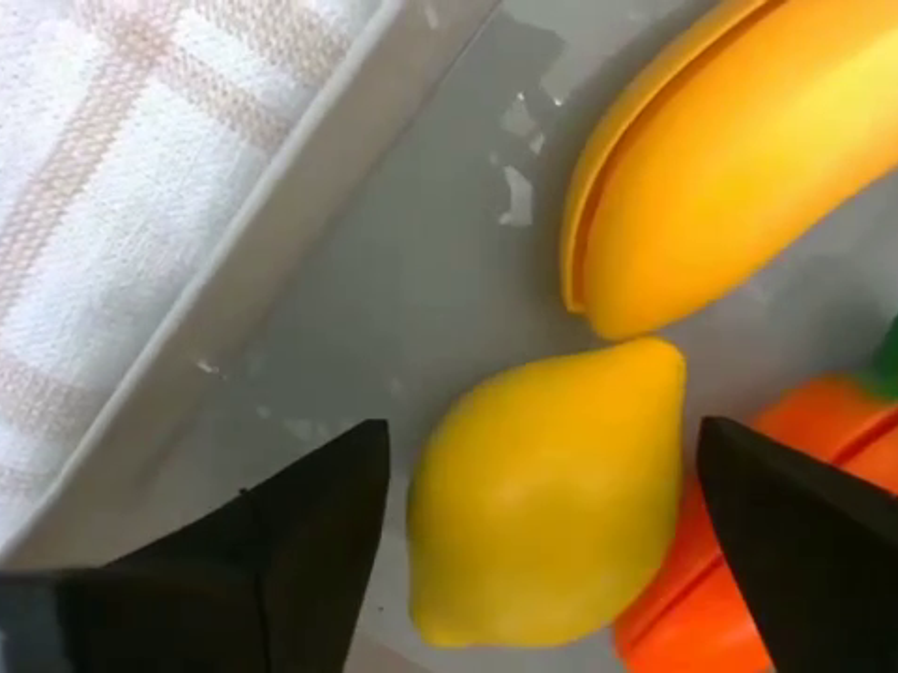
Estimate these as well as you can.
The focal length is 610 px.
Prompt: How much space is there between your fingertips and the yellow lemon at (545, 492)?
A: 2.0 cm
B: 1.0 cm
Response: A: 2.0 cm

